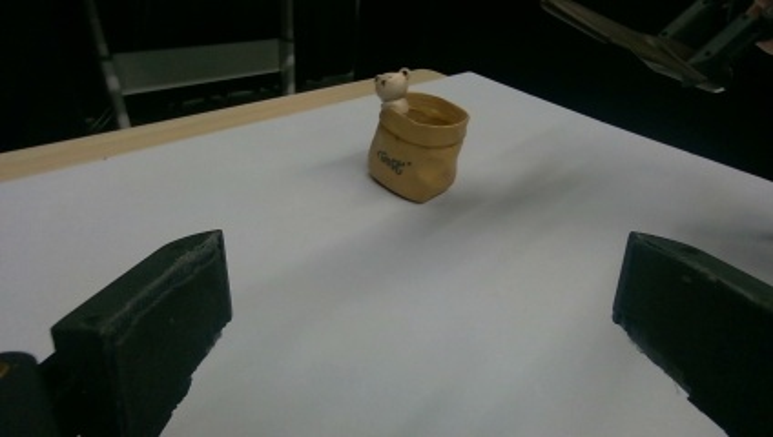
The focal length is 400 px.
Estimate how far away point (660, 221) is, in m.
0.395
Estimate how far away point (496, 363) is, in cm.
23.9
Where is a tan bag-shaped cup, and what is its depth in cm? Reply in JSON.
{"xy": [420, 135], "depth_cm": 32.5}
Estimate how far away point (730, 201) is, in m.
0.447
